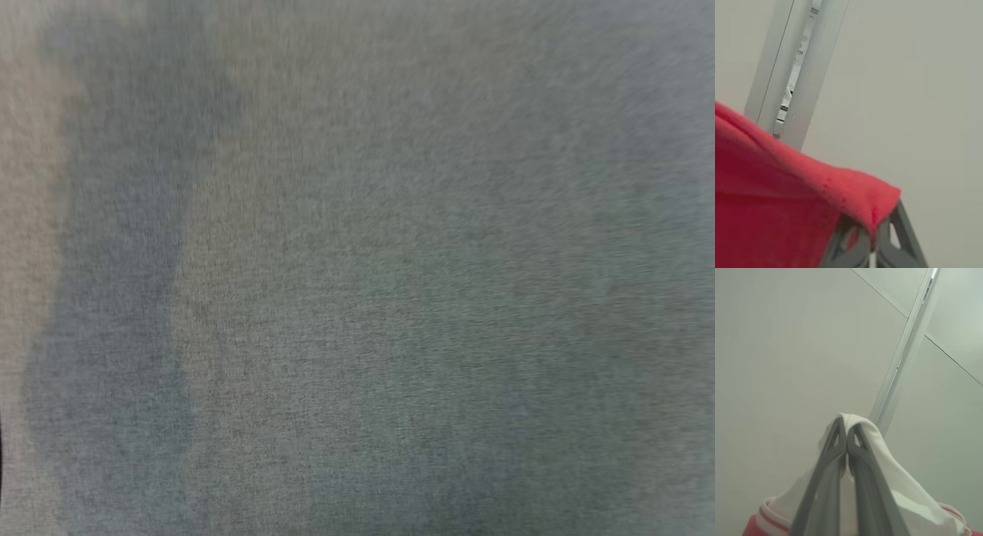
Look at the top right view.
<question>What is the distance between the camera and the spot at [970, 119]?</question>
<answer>0.413 m.</answer>
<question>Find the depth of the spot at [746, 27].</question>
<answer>0.465 m.</answer>
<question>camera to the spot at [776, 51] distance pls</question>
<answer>0.458 m.</answer>
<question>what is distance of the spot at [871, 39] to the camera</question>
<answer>0.439 m.</answer>
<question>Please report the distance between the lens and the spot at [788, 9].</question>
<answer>0.457 m.</answer>
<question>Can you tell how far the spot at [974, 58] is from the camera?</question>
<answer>0.414 m.</answer>
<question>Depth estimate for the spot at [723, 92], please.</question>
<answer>0.466 m.</answer>
